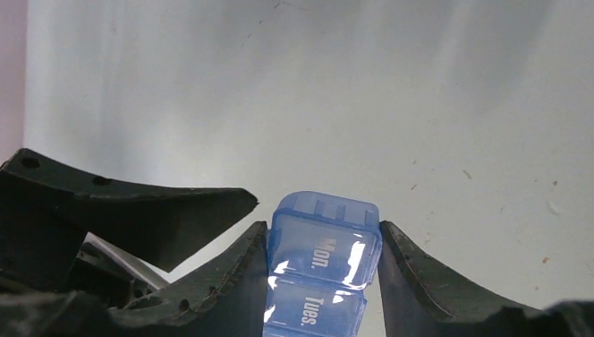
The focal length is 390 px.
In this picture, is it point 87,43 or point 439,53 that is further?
point 87,43

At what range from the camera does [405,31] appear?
10.09 inches

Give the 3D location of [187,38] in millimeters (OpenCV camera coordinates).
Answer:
(-99, -119, 365)

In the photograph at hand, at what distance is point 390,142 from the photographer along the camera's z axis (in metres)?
0.272

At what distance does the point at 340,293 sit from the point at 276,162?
197 mm

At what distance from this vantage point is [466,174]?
0.246 metres

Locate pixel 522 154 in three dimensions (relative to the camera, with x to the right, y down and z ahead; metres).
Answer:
(0.139, -0.009, 0.226)

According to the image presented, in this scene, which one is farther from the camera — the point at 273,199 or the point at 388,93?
the point at 273,199

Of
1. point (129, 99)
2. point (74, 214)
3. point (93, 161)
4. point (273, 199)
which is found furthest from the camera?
point (93, 161)

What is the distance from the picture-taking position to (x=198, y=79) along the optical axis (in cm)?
36.5

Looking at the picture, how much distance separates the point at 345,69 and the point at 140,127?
245 mm

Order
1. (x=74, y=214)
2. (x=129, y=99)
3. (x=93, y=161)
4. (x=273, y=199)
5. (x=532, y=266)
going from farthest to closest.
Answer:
(x=93, y=161), (x=129, y=99), (x=273, y=199), (x=532, y=266), (x=74, y=214)

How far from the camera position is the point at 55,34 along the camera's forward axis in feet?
1.577

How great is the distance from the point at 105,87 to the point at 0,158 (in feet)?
0.907

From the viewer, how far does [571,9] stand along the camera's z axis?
0.670 ft

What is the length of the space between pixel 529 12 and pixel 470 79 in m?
0.047

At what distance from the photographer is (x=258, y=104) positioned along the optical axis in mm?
331

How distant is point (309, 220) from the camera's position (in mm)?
133

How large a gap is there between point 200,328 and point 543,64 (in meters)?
0.236

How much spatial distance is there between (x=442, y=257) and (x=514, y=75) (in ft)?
0.420

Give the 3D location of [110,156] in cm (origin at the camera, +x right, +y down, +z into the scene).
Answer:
(-21.2, -1.3, 45.6)

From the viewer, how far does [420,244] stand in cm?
26.9

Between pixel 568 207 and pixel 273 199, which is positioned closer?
pixel 568 207
